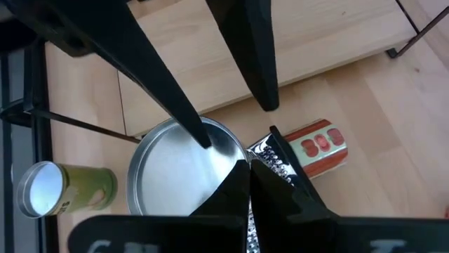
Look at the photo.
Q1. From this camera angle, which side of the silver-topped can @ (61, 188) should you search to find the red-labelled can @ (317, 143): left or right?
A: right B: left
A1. A

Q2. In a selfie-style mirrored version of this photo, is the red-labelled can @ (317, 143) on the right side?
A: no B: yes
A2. A

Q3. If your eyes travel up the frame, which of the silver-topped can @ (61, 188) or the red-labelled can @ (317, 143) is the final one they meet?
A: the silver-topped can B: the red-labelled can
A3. B

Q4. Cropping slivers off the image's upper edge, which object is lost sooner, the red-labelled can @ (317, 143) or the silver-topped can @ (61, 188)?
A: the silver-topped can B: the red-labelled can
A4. B

